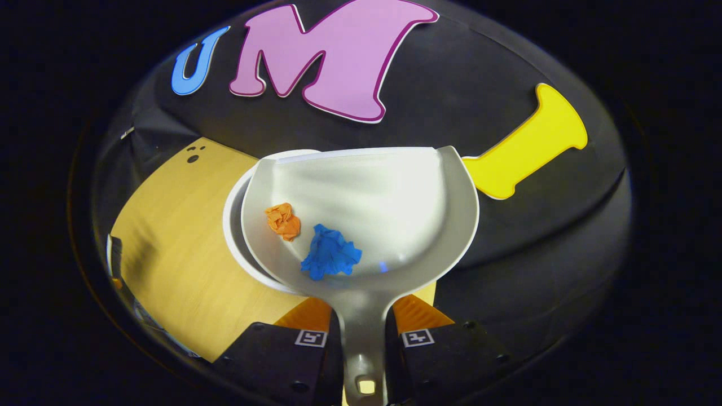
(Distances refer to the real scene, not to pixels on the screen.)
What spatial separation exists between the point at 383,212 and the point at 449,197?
6.2cm

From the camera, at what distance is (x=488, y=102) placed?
15.2 cm

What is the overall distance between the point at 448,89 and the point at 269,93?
289 millimetres

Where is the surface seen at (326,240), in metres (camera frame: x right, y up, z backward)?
(-0.030, -0.032, -0.147)

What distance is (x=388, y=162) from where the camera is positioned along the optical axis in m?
0.157

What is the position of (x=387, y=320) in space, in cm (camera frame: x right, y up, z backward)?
(1.5, -7.6, -8.6)

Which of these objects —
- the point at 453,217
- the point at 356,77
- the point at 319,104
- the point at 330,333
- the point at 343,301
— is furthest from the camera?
the point at 319,104

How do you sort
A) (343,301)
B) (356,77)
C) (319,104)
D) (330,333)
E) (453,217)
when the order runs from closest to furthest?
1. (330,333)
2. (343,301)
3. (453,217)
4. (356,77)
5. (319,104)

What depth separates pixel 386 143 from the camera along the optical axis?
0.913 feet

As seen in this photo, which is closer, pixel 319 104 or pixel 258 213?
pixel 258 213

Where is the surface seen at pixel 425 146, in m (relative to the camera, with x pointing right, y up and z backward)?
(0.099, 0.109, -0.256)

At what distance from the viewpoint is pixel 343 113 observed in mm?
246

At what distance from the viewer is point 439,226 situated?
146mm

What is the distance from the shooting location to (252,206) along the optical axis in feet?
0.469

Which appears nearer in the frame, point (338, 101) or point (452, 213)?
point (452, 213)

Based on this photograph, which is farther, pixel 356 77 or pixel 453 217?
pixel 356 77

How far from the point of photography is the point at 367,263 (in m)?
0.142

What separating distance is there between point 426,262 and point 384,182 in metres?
0.085

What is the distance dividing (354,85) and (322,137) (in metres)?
0.135

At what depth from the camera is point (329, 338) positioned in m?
0.066

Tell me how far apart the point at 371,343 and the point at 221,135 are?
597 millimetres

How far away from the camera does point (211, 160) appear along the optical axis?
1.233ft

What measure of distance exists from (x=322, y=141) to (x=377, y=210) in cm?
23.1
